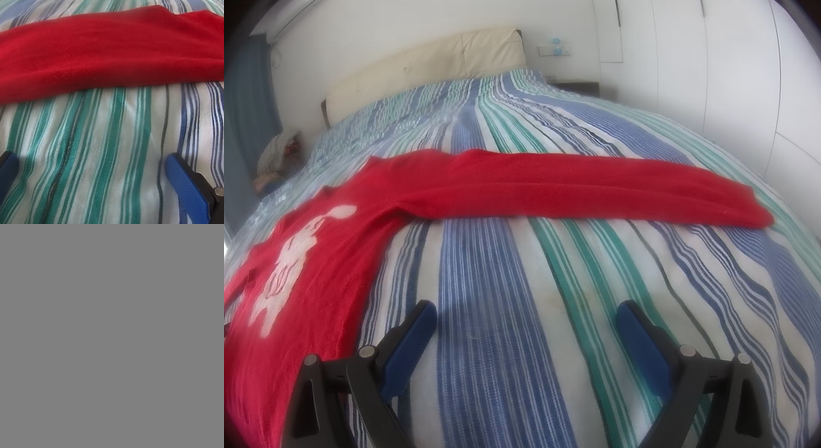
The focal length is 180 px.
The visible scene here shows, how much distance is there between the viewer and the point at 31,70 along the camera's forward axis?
0.118 metres

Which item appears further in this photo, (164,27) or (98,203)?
(164,27)

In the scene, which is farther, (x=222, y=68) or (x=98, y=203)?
(x=222, y=68)

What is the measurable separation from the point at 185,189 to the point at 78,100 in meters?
0.084

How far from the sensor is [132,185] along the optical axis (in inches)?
3.33

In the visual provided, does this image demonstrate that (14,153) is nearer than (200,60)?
Yes

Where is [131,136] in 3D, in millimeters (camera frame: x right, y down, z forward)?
(11, 14, 100)

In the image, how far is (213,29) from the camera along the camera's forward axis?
192 millimetres

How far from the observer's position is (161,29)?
0.168 metres

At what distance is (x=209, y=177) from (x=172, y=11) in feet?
0.766

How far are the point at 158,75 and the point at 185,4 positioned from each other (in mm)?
231

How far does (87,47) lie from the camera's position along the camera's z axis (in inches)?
5.33

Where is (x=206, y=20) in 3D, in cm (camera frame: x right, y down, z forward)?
(14.0, -12.5, 19.8)

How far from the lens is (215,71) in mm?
139

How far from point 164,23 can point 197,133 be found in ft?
0.430

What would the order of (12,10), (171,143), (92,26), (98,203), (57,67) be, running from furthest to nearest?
1. (12,10)
2. (92,26)
3. (57,67)
4. (171,143)
5. (98,203)

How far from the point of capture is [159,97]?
11.9cm

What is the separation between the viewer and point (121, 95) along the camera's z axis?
117 mm

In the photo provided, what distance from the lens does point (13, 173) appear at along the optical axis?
0.083 m

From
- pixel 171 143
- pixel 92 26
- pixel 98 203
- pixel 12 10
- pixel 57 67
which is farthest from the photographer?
pixel 12 10

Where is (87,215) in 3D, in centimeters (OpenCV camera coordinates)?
(-1.1, 5.1, 7.4)

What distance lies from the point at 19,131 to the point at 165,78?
0.361ft
